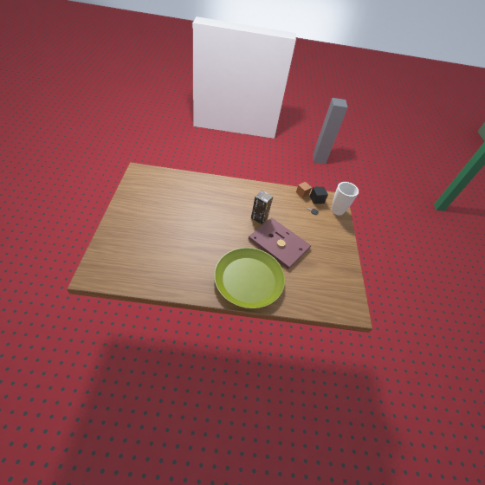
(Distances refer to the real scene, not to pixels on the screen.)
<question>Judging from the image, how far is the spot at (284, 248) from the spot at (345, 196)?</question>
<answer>30.1 cm.</answer>
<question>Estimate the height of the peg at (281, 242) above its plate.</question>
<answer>0.8 cm.</answer>
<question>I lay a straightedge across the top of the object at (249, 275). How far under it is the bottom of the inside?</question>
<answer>2.0 cm.</answer>
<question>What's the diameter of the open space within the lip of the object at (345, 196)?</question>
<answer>6.8 cm.</answer>
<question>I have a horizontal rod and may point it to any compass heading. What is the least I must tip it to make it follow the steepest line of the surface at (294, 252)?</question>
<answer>1 deg.</answer>
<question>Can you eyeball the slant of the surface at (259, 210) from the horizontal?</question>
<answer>89 deg.</answer>
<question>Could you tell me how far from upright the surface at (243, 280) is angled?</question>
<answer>90 deg.</answer>
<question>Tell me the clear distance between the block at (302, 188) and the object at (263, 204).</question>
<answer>19.1 cm.</answer>
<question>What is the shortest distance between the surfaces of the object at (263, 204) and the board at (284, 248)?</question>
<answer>1.1 cm.</answer>
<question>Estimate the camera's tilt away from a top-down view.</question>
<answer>39 deg.</answer>
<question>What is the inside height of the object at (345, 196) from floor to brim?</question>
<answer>10.8 cm.</answer>
